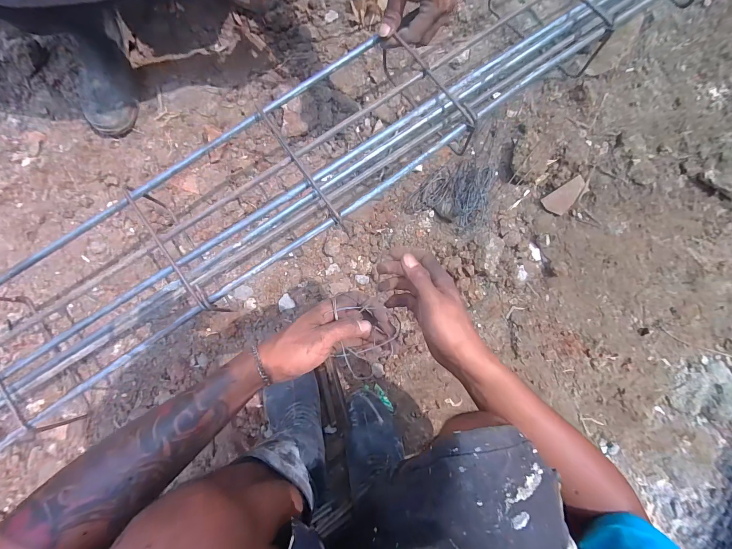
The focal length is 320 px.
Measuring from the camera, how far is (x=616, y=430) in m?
0.60

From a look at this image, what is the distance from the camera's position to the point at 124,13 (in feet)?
2.05

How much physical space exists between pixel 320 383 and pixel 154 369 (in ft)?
1.07

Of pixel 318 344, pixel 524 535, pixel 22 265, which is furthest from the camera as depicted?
pixel 22 265

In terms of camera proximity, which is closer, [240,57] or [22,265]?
[22,265]

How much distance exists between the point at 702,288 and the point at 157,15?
1.23 meters

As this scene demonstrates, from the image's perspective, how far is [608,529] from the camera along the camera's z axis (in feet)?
0.88

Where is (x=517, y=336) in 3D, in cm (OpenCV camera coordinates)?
(29.4, 12.1, 61.2)

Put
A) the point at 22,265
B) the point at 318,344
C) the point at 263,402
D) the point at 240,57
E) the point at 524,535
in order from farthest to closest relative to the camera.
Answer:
the point at 240,57 > the point at 263,402 > the point at 22,265 > the point at 318,344 > the point at 524,535

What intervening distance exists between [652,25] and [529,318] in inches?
26.97

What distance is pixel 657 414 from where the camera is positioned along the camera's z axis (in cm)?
60.0

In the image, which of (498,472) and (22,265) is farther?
(22,265)

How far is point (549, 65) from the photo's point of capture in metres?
0.40

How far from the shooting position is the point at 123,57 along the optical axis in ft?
2.06

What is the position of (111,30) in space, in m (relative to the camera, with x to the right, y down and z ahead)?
(-0.471, -0.450, 0.591)

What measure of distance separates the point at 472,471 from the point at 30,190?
0.88 metres

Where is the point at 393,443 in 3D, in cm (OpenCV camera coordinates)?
(4.7, 29.4, 55.0)

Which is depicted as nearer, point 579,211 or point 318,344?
point 318,344

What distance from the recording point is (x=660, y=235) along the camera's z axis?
2.096 feet

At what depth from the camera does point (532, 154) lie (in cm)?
60.2

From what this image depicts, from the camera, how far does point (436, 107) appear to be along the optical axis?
419 mm

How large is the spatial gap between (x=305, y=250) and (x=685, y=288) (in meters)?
0.75

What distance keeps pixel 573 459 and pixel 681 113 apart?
78.4 cm
